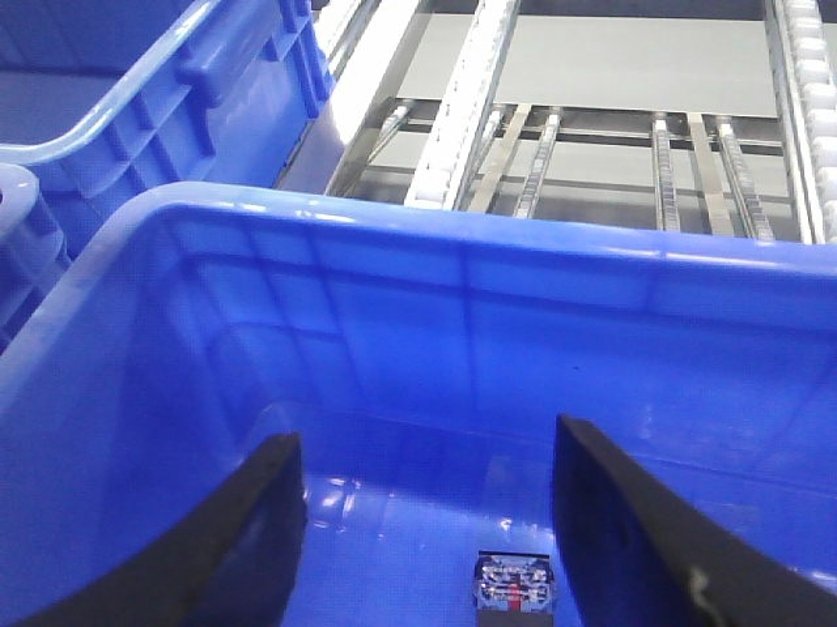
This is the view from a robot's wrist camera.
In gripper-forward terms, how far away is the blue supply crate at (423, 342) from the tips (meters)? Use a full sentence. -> The remaining forward travel before the fingers are even with the blue supply crate at (423, 342) is 0.175m.
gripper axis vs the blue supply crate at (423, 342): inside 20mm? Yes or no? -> no
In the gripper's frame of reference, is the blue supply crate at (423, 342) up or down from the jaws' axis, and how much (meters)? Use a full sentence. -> The gripper's vertical error to the blue supply crate at (423, 342), expressed in its own frame, is 0.053m down.
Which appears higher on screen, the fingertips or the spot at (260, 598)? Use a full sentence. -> In the photo, the fingertips appear higher than the spot at (260, 598).
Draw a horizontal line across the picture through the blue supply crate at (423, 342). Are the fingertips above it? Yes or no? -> No.
